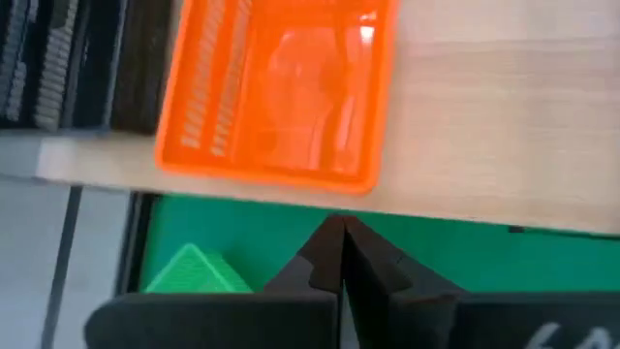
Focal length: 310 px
**Question:** Give a pixel on an orange-red basket, and its distance along the optical axis in cm. Don't guess: give "can't see it" if it isn't shown.
**Answer:** column 281, row 92, 21.2 cm

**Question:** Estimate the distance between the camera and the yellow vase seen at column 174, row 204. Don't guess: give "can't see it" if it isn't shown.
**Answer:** can't see it

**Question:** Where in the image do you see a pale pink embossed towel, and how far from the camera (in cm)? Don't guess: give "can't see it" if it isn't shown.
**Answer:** can't see it

